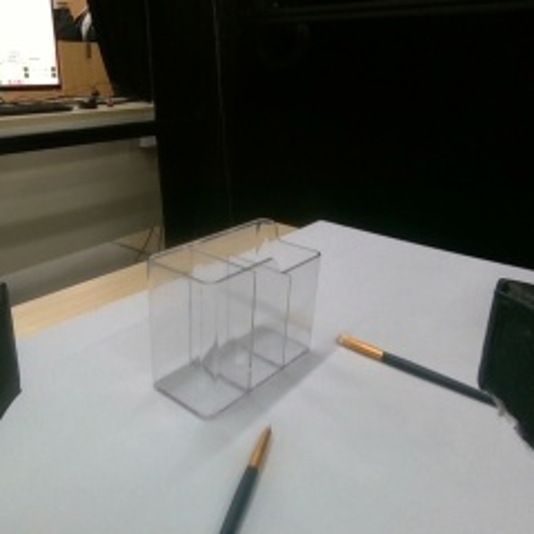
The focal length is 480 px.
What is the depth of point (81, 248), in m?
1.780
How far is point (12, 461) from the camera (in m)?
0.283
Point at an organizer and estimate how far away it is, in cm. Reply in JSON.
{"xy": [234, 281], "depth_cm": 29.2}
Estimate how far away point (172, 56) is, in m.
1.325
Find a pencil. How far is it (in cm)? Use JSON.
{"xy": [361, 348], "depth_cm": 38.9}
